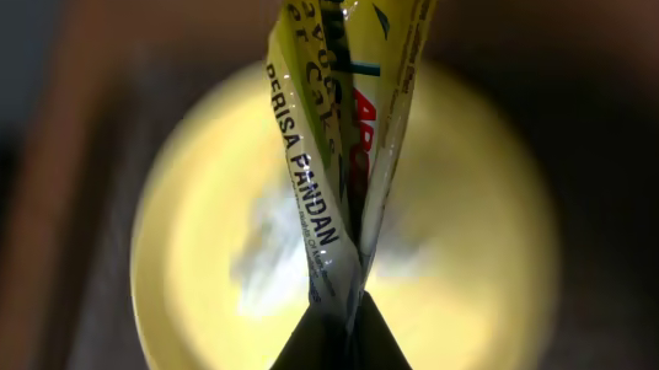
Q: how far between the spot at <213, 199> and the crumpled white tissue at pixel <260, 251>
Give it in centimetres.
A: 3.6 cm.
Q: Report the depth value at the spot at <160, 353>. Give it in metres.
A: 0.191 m.
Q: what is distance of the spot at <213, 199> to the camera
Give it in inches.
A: 8.1 in.
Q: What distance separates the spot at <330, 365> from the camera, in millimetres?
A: 63 mm.
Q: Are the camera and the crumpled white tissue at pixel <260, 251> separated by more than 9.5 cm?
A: Yes.
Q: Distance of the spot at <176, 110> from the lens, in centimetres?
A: 23.3 cm.
